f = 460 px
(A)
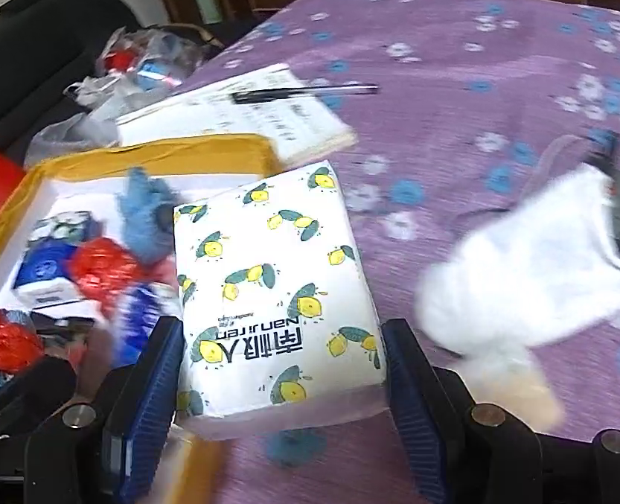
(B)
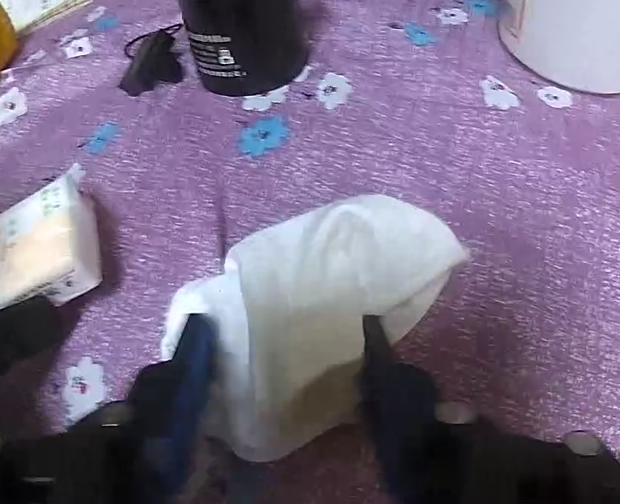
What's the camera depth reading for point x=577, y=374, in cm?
Around 11.6 cm.

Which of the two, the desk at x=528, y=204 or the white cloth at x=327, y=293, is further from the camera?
The desk.

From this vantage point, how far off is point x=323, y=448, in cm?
Around 11.5 cm.

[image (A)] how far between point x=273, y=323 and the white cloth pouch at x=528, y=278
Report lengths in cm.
Around 14.2 cm.

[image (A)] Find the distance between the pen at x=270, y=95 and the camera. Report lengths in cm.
Around 42.2 cm.

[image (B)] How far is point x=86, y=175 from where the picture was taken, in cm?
Around 18.6 cm.

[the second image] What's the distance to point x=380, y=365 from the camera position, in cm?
Around 10.1 cm.

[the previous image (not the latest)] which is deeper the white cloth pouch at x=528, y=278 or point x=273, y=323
The white cloth pouch at x=528, y=278.

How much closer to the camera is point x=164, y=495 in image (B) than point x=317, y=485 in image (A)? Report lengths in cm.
11.7 cm.

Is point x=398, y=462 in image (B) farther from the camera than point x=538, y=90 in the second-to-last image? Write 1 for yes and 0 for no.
0

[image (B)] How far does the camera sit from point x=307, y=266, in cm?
Around 12.7 cm.

